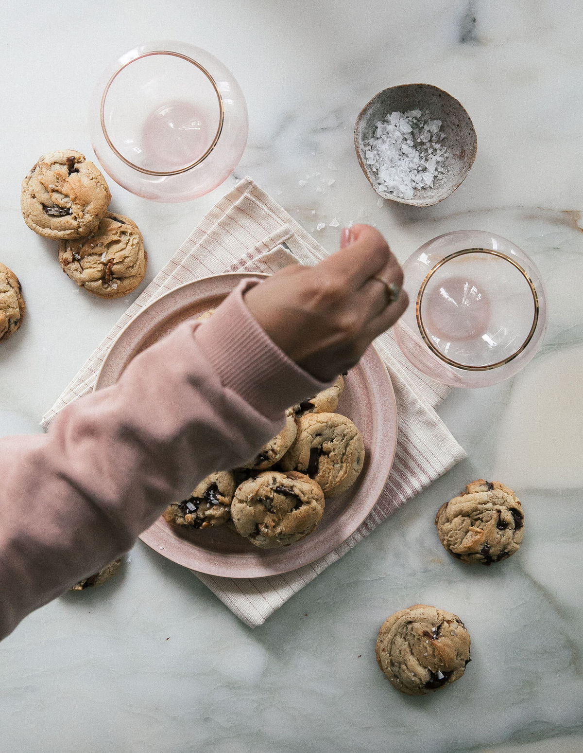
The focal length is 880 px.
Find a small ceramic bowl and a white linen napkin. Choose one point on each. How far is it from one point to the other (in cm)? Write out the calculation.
Small ceramic bowl: at (449, 127), depth: about 68.1 cm
White linen napkin: at (272, 250), depth: about 65.9 cm
Offset in the image plane: about 16.8 cm
Depth offset = 68.1 - 65.9 = 2.2 cm
Total distance = sqrt(offset in the image plane^2 + depth offset^2) = sqrt(16.8^2 + 2.2^2) = 16.9 cm
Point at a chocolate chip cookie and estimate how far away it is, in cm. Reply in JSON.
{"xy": [277, 508], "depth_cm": 62.1}
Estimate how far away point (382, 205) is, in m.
0.697
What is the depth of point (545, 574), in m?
0.711
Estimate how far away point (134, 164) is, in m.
0.650
